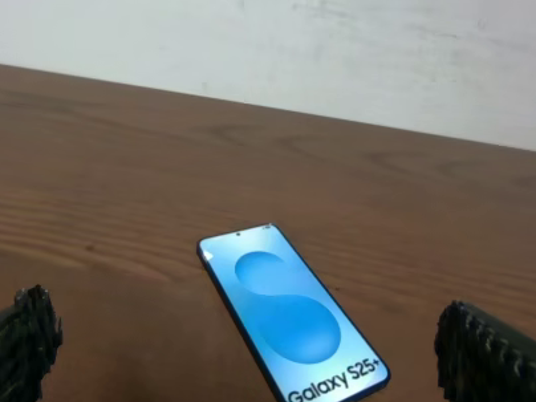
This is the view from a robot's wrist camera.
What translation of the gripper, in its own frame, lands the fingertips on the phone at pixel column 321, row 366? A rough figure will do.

Shift 5 centimeters right, 15 centimeters down and 12 centimeters forward.

